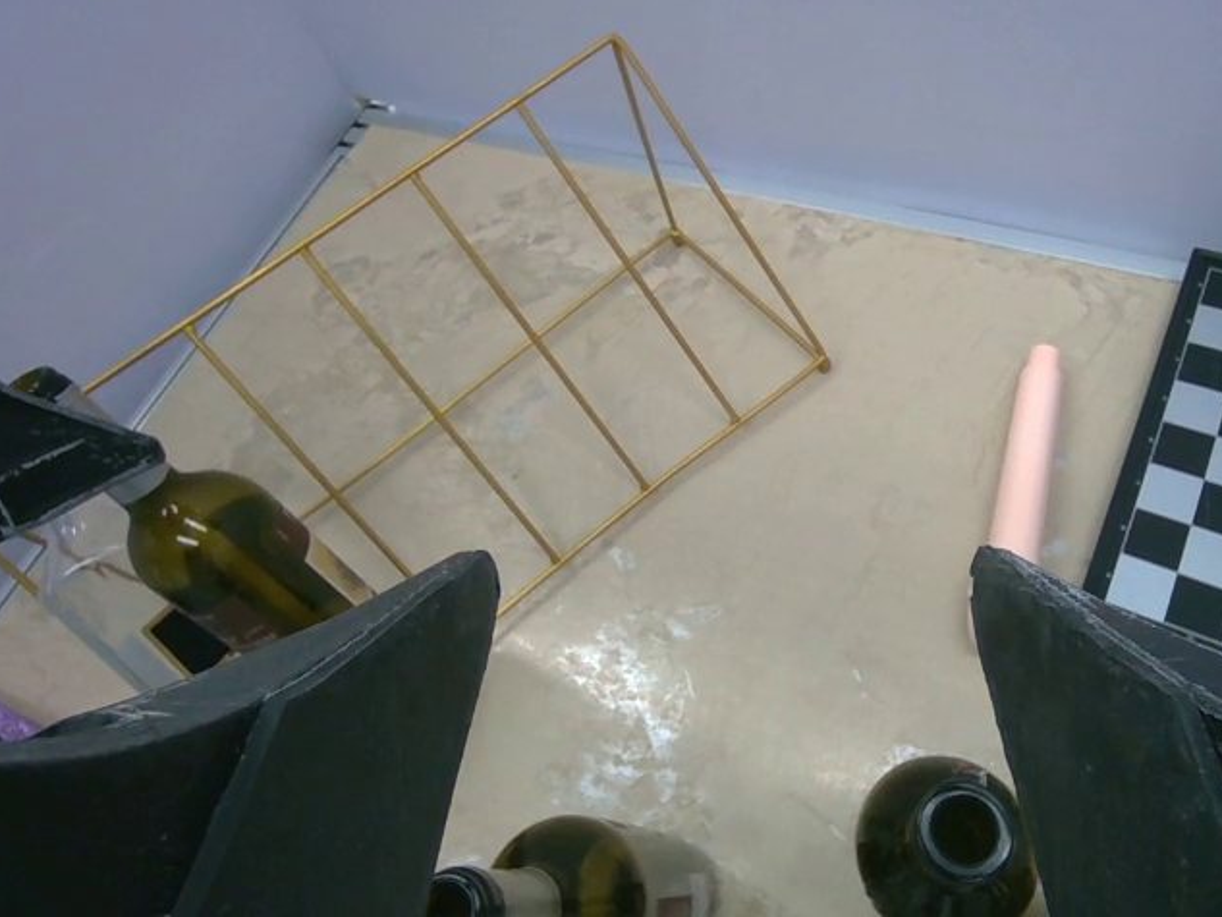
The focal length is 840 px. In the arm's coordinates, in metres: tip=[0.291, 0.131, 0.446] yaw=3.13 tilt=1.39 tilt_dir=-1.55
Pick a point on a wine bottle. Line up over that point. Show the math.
Wine bottle: pixel (228, 555)
Going straight down, the gripper lands at: (853, 886)
Error right in the image ≈ -0.302 m
Error up in the image ≈ 0.137 m
Image right, in the arm's axes = (cos(yaw), sin(yaw)) = (cos(3.13), sin(3.13)) = (-1.000, 0.012)
Image up, in the arm's axes = (-sin(yaw), cos(yaw)) = (-0.012, -1.000)
Move = error right × image right + error up × image up = -0.302 × (-1.000, 0.012) + 0.137 × (-0.012, -1.000) = (0.300, -0.141) m
Target = tip + move = (0.291, 0.131) + (0.300, -0.141) = (0.591, -0.010) m
Distance to move = √(0.300² + (-0.141)²) = 0.331 m
Lined up already (within 0.02 m)? 0.331 ≥ 0.02, so no
